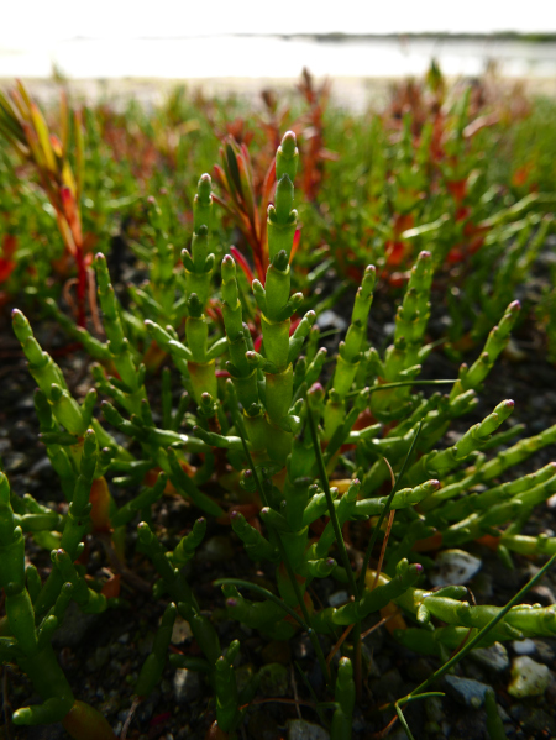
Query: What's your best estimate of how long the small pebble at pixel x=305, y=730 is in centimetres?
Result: 1.2
